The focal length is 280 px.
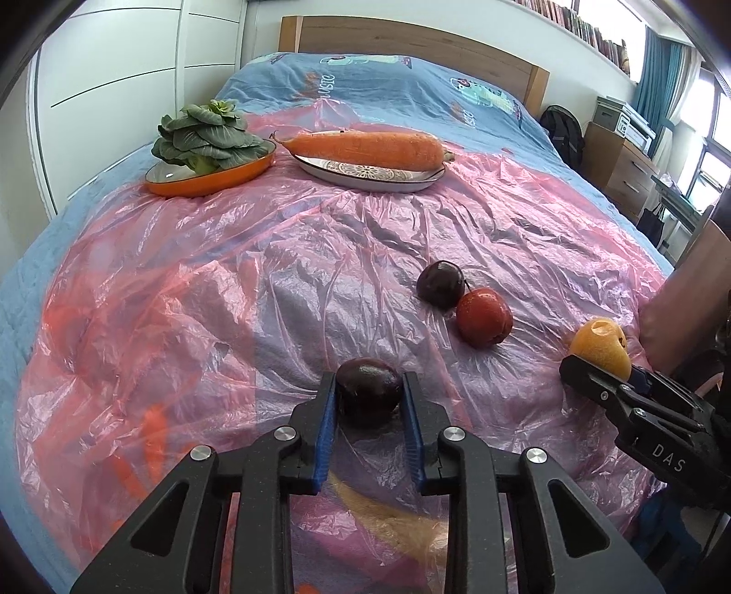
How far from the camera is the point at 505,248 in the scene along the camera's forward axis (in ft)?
0.692

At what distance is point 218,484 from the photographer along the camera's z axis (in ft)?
0.201

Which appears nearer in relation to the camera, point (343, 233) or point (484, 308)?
point (484, 308)

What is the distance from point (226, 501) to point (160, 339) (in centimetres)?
8.7

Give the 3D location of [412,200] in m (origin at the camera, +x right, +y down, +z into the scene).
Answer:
(0.043, -0.102, 0.249)

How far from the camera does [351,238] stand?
0.632ft

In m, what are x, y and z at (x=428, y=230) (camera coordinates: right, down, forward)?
(0.049, -0.062, 0.213)

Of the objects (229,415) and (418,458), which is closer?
(418,458)

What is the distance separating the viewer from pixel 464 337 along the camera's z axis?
0.147 meters

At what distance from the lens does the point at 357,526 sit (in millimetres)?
82

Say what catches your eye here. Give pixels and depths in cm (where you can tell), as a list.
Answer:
- pink plastic sheet (229, 274): 14.6 cm
- dark purple plum (368, 387): 10.6 cm
- patterned oval plate (370, 176): 25.8 cm
- dresser (622, 169)
- red fruit (484, 318): 13.7 cm
- big carrot (366, 149): 27.0 cm

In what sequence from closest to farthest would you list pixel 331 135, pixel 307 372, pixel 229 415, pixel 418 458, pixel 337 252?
pixel 418 458 < pixel 229 415 < pixel 307 372 < pixel 337 252 < pixel 331 135

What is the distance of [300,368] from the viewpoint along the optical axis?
0.397ft

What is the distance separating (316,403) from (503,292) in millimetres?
144

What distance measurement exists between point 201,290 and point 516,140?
118.4 centimetres

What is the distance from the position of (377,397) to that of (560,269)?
19.9 cm

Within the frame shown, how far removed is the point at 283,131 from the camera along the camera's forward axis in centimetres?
34.2

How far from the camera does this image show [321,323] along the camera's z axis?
138 mm
